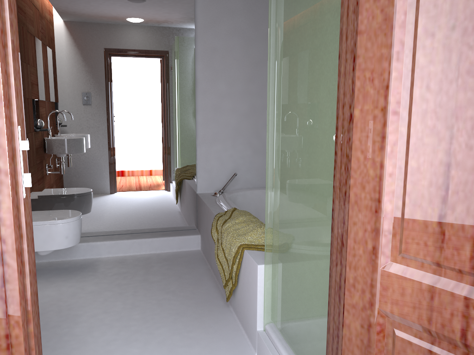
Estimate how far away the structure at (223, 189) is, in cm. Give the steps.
Edges: (214, 196), (237, 173)
True size ≈ 27.3 cm
Apparent size = √((237 − 214)² + (196 − 173)²) = 33 px
Focal length ≈ 410 px
Depth = focal length × true size ÷ apparent size = 410 × 27.3 ÷ 33 = 339.2 cm
